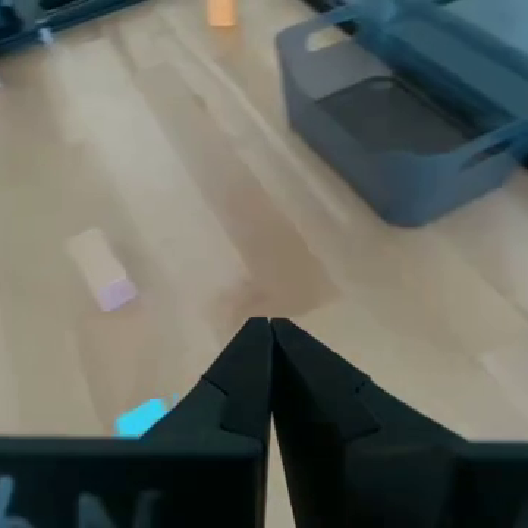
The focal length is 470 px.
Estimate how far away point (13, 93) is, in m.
0.567
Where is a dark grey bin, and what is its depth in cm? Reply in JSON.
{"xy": [423, 44], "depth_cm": 43.7}
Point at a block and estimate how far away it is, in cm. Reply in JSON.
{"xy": [113, 291], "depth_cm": 35.1}
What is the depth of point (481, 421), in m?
0.280
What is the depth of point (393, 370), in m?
0.306
